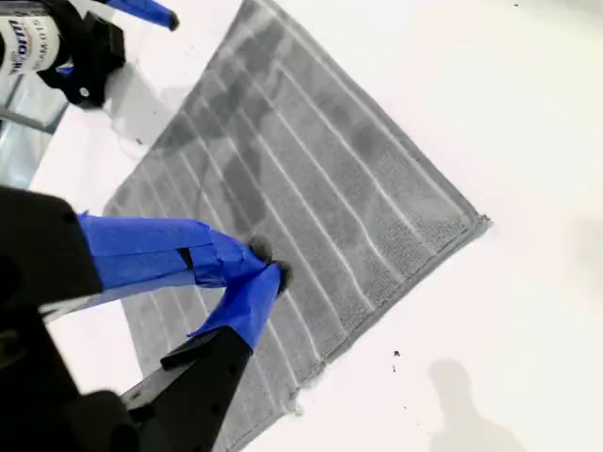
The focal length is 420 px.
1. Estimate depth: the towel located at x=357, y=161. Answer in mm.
The camera is 277 mm from the towel located at x=357, y=161.
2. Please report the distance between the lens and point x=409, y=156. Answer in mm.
About 253 mm.
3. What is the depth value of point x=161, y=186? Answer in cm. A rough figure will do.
It's roughly 42 cm from the lens.
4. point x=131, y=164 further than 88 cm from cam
No.
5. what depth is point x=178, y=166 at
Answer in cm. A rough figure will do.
I'd estimate 41 cm.
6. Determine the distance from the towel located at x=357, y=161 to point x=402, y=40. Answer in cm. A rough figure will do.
The distance is about 8 cm.
